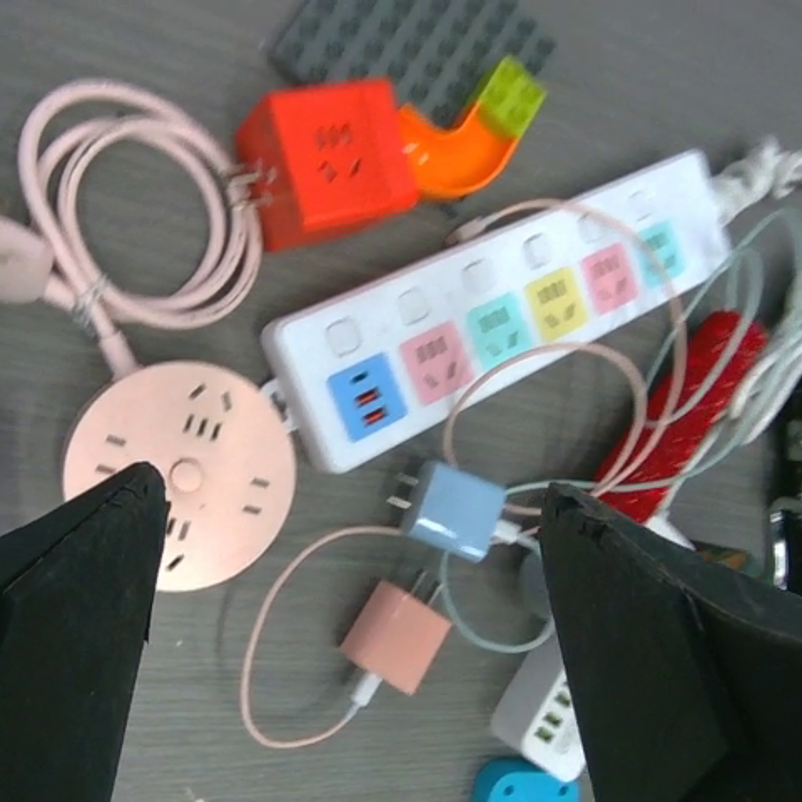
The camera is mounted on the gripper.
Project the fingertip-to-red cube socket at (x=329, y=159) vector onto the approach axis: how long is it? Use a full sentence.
The red cube socket at (x=329, y=159) lies ahead of the gripper tips, along the gripper axis, by 0.198 meters.
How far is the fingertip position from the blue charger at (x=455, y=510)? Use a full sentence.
The distance separating the blue charger at (x=455, y=510) from the fingertips is 0.230 meters.
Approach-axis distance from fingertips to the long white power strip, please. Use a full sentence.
Ignoring sideways offset, the long white power strip is ahead of the fingertips along the gripper's axis by 0.200 meters.
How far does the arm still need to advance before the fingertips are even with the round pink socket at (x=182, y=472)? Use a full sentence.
Only counting the approach direction, the round pink socket at (x=182, y=472) is forward of the fingertip plane by 0.097 meters.
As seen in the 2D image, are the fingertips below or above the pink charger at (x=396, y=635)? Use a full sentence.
In the 2D image, the fingertips are above the pink charger at (x=396, y=635).
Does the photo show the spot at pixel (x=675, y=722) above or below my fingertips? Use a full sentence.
In the photo, the spot at pixel (x=675, y=722) is below the fingertips.
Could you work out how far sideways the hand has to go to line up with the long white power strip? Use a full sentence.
The lateral move that lines the hand up with the long white power strip is 0.071 meters to the right.
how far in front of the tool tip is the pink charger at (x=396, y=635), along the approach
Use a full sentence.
The along-axis distance from the fingertips to the pink charger at (x=396, y=635) works out to 0.061 meters.
